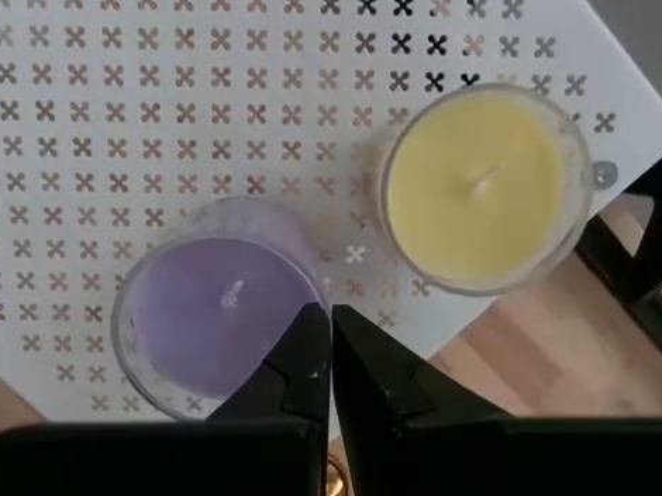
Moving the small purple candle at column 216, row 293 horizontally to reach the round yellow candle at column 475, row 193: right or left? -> Right.
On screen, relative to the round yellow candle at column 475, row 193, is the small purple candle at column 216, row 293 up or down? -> Down.
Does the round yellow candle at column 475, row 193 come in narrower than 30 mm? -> No.
